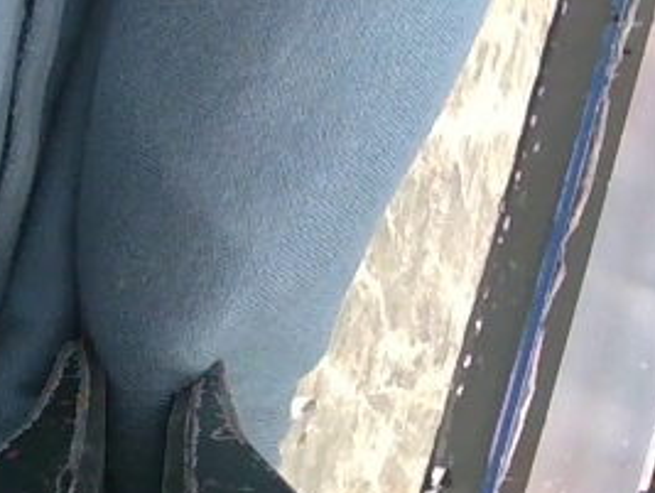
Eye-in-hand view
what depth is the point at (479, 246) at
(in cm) Somewhere near 34.6 centimetres.
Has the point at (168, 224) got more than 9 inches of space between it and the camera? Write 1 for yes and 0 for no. 0
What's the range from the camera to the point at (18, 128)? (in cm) That's 13.3 centimetres.
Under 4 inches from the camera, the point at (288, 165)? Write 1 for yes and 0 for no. 0
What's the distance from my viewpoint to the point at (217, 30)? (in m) Approximately 0.132 metres.
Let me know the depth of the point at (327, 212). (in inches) About 5.6 inches.
